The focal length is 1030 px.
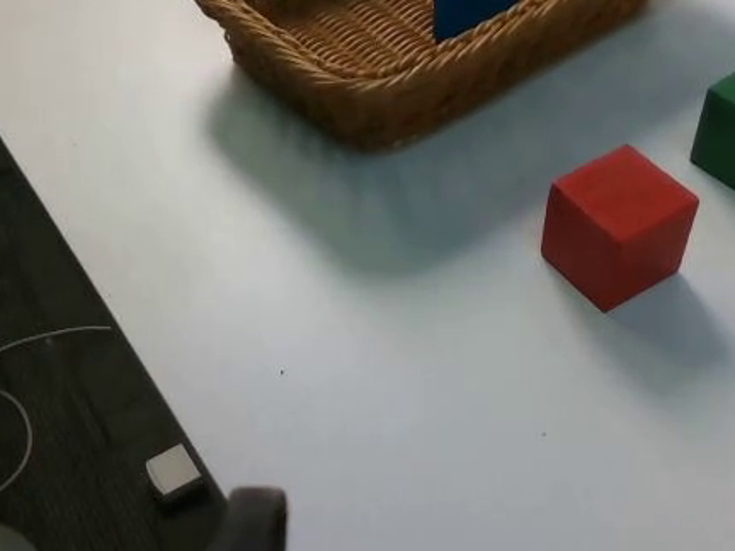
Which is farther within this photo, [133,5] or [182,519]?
[182,519]

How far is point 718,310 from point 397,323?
152 millimetres

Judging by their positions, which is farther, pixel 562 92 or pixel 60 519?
pixel 60 519

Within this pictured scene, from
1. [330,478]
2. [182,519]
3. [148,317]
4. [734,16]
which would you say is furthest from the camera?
[182,519]

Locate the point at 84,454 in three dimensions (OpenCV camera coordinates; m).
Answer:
(-0.361, 0.229, 1.309)

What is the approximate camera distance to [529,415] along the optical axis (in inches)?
18.16

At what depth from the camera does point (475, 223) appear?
0.546m

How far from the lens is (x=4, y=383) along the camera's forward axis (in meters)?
1.387

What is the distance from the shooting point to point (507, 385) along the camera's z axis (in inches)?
18.63

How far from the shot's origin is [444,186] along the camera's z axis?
56.7 cm

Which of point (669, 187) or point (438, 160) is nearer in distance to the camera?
point (669, 187)

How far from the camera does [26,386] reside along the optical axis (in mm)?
1385

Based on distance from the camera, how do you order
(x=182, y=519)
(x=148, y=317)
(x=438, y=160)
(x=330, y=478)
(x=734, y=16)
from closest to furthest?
(x=330, y=478)
(x=148, y=317)
(x=438, y=160)
(x=734, y=16)
(x=182, y=519)

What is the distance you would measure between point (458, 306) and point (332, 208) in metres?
0.096

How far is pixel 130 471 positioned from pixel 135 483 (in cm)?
1.9

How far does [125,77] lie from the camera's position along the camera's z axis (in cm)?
64.3

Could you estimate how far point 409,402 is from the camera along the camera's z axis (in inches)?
18.41

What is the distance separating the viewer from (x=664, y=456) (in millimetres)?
446

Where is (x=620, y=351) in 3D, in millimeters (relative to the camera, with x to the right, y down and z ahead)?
(117, 35, 486)

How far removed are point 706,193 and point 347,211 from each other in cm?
18.9

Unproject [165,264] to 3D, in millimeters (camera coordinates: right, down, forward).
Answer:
(-104, -6, 531)

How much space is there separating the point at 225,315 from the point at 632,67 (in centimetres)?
30.0

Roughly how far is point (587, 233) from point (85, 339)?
1083mm
